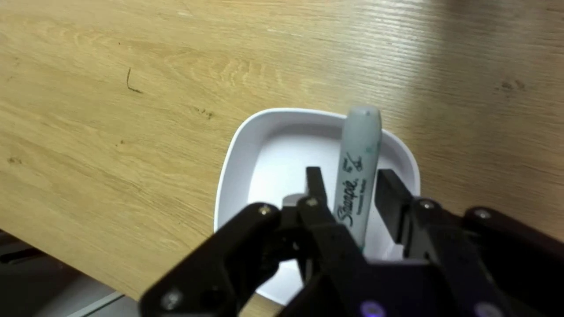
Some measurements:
Check if the marker is closer to camera than the spot at pixel (176, 141). True or false?
true
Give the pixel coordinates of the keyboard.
The camera can't see the keyboard from here.
